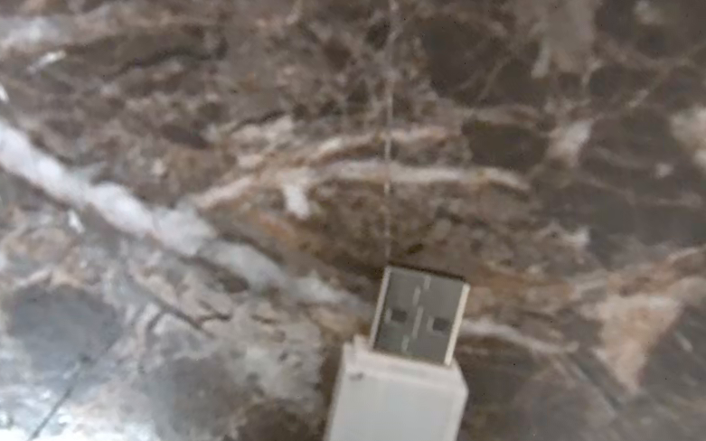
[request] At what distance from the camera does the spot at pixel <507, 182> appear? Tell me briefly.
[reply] In this image, the depth of the spot at pixel <507, 182> is roughly 8.8 centimeters.
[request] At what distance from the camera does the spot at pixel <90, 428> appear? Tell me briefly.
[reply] In this image, the depth of the spot at pixel <90, 428> is roughly 9.3 centimeters.
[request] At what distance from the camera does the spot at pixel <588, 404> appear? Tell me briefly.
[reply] In this image, the depth of the spot at pixel <588, 404> is roughly 9.6 centimeters.
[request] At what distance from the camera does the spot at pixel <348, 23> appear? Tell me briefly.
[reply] In this image, the depth of the spot at pixel <348, 23> is roughly 8.2 centimeters.
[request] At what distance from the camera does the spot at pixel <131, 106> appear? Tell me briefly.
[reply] In this image, the depth of the spot at pixel <131, 106> is roughly 8.3 centimeters.
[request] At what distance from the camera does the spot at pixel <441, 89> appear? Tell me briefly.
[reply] In this image, the depth of the spot at pixel <441, 89> is roughly 8.4 centimeters.
